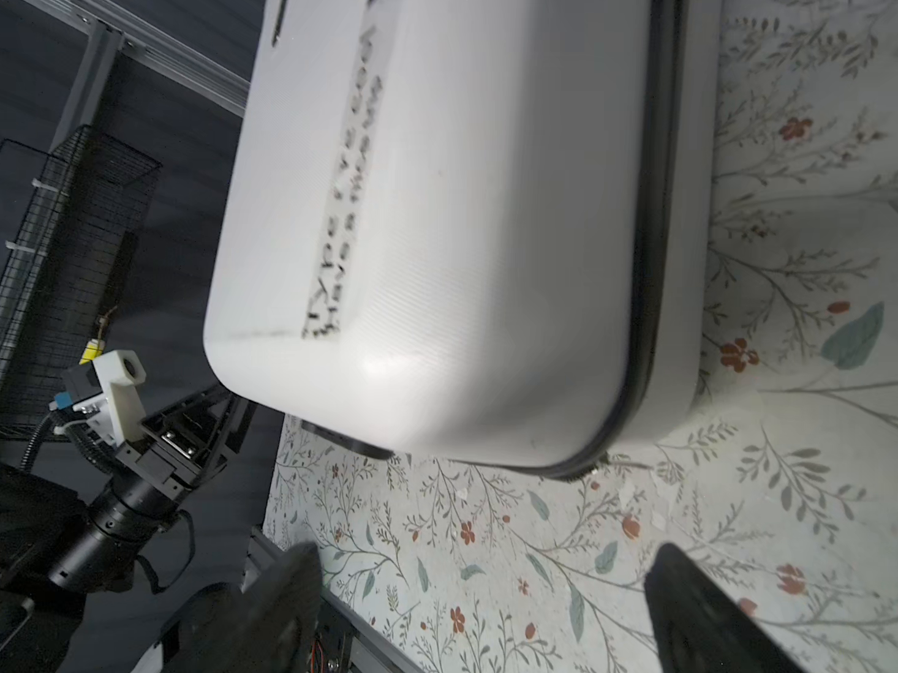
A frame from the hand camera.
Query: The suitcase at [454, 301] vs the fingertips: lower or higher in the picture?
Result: higher
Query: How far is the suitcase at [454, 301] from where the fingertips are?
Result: 2.4 inches
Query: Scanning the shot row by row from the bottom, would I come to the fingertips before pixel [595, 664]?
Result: no
